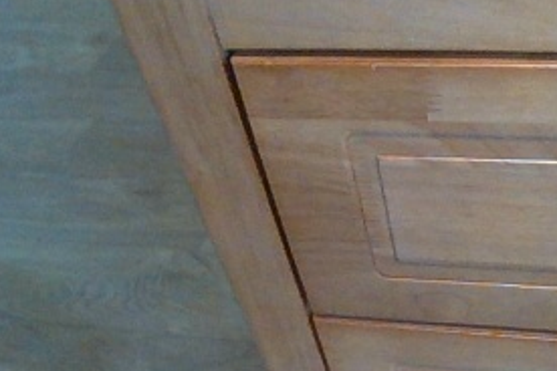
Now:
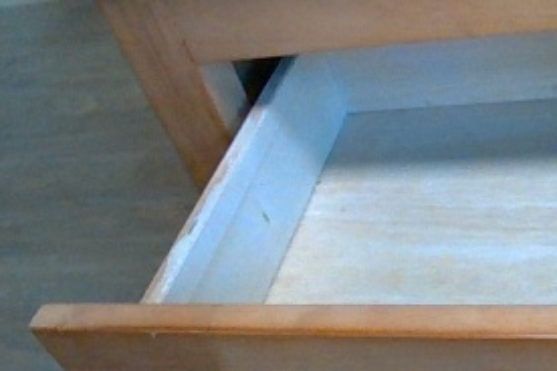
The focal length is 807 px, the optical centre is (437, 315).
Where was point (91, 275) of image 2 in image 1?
[21, 264]
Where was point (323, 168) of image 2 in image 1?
hidden
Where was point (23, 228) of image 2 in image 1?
out of view
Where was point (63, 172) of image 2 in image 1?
out of view
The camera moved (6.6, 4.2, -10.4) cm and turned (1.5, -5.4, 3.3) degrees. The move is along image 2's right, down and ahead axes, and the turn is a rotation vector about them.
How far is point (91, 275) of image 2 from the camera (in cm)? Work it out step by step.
Same point in image 1: (21, 264)
Lens distortion: small
With the camera's turn undone = (21, 264) rotated by (-1.5, 5.4, -3.3) degrees = (112, 308)
Parallax in y = 308 - 275 = 33 px
Pixels from centre = 308 - 315 = -7 px
Depth = (focal length · move down - pixels from centre · move ahead) / parallax = (807 · 4.2 - (-7) · (-10.4)) / 33 = (3389.4 - 72.8) / 33 = 3316.6 / 33 = 100.5 cm
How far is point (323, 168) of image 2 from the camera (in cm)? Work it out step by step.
Same point in image 1: hidden, so can't triangulate
Estimated depth ≈ 50.4 cm
